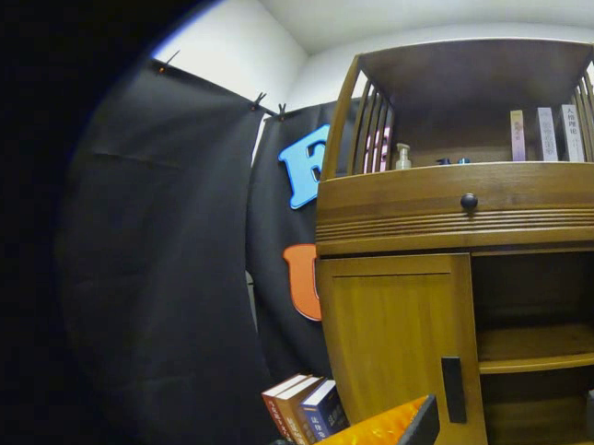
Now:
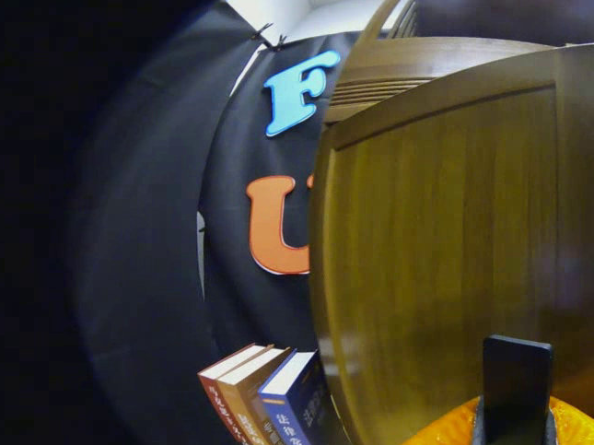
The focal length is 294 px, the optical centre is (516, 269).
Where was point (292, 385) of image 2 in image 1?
[321, 400]
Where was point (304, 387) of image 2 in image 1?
[330, 401]
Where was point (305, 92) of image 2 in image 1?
[314, 168]
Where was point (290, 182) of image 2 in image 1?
[314, 250]
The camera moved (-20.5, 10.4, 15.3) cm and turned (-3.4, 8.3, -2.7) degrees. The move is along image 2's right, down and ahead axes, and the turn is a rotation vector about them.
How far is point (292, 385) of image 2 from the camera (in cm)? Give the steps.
In image 1: (321, 400)
Lens distortion: too large to triangulate
Depth ≈ 26.5 cm
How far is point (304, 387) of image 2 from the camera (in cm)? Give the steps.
In image 1: (330, 401)
Lens distortion: too large to triangulate
Depth ≈ 30.1 cm
